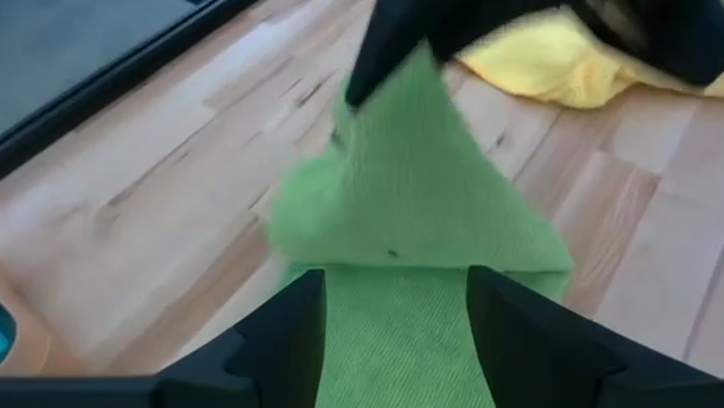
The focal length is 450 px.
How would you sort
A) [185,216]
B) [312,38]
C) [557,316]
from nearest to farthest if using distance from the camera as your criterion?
[557,316], [185,216], [312,38]

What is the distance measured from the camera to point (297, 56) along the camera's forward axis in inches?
16.07

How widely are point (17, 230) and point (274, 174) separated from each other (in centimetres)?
18.8

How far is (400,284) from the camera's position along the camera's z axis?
26.6cm

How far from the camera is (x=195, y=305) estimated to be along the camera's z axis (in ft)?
0.881

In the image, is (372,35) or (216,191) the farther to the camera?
(216,191)

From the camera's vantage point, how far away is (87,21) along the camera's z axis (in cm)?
209.3

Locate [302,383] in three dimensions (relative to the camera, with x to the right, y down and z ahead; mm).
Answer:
(-11, 32, 79)

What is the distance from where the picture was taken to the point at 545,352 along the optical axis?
7.1cm

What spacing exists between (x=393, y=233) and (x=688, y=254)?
181 millimetres

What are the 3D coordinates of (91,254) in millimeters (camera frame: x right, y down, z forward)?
(-182, 34, 297)

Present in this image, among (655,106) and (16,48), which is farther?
(16,48)

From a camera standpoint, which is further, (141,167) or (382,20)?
(141,167)

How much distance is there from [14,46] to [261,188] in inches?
93.73

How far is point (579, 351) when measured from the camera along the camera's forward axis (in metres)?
0.064

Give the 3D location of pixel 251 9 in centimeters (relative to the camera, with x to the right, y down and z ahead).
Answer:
(-11.4, -20.1, 46.3)

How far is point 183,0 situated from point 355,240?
2293 mm

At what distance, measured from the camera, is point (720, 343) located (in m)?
0.234

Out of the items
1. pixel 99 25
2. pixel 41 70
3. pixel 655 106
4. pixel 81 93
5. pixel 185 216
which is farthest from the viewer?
pixel 99 25

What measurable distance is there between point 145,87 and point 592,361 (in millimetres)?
425

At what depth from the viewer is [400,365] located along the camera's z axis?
0.239m

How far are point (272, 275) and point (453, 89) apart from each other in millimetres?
206

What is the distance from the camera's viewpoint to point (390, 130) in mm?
174
